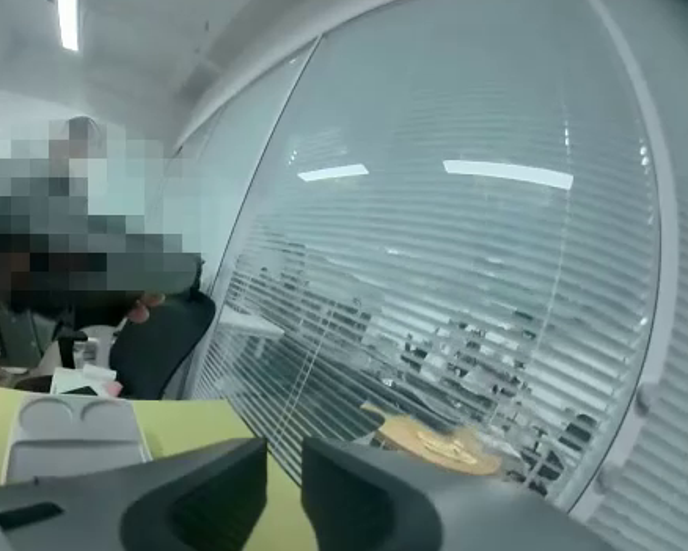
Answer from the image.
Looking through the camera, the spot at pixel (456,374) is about 13 inches away.
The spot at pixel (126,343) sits 28 inches from the camera.
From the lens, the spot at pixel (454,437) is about 12 inches away.
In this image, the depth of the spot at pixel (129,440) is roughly 8 inches.
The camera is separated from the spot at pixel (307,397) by 19 inches.
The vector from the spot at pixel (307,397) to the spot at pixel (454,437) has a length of 12 inches.
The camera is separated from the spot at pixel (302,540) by 9 inches.
